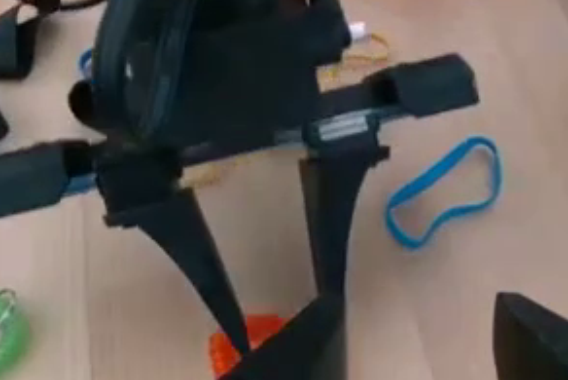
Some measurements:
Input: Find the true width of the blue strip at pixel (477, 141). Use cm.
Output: 3 cm.
